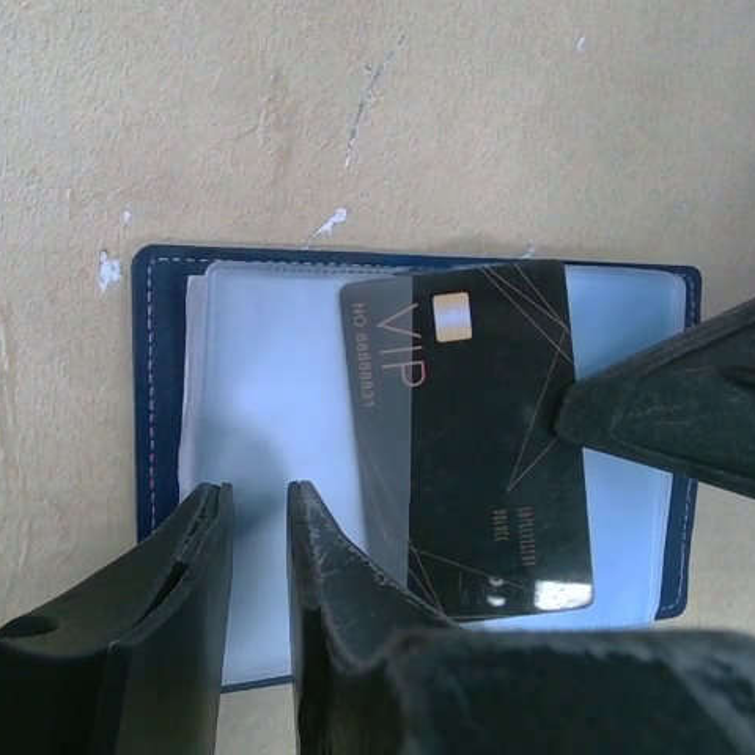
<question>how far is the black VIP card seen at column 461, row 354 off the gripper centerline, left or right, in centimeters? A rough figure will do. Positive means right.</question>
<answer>5</answer>
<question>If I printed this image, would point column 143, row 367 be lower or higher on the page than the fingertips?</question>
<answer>higher</answer>
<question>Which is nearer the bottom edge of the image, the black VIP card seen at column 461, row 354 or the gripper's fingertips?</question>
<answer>the gripper's fingertips</answer>
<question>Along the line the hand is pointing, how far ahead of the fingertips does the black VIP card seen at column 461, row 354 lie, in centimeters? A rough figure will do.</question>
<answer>3</answer>
